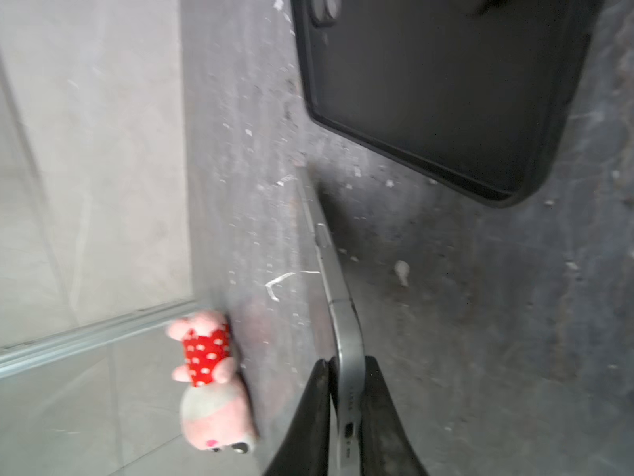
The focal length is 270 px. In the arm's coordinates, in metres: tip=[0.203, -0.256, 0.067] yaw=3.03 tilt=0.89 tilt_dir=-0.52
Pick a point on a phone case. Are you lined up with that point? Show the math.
Phone case: pixel (440, 91)
Spot straight below the gripper: (437, 319)
Offset right in the picture ≈ -0.001 m
Offset up in the picture ≈ 0.102 m
Picture right, in the arm's axes = (cos(yaw), sin(yaw)) = (cos(3.03), sin(3.03)) = (-0.994, 0.111)
Picture up, in the arm's axes = (-sin(yaw), cos(yaw)) = (-0.111, -0.994)
Move = offset right × picture right + offset up × picture up = -0.001 × (-0.994, 0.111) + 0.102 × (-0.111, -0.994) = (-0.010, -0.101) m
Target = tip + move = (0.203, -0.256) + (-0.010, -0.101) = (0.193, -0.357) m
Length of the move = √((-0.010)² + (-0.101)²) = 0.101 m
Lined up (within 0.02 m)? 0.101 ≥ 0.02, so no
